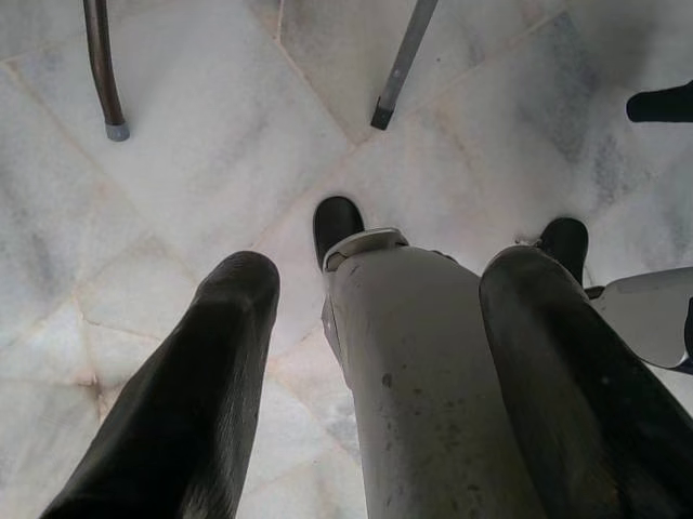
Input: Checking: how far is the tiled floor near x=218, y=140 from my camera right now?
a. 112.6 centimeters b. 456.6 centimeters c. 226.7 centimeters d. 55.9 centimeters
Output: d.
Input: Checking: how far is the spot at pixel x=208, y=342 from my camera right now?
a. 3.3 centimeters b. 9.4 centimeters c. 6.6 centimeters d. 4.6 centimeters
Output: c.
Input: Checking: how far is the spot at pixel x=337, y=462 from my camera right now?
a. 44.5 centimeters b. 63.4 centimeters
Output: b.
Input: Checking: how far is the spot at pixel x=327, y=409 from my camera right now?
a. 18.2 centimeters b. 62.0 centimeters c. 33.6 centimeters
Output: b.
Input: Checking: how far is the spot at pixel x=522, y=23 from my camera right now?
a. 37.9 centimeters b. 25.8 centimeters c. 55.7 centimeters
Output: c.
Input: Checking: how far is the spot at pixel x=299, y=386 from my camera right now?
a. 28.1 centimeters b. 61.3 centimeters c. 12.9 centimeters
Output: b.
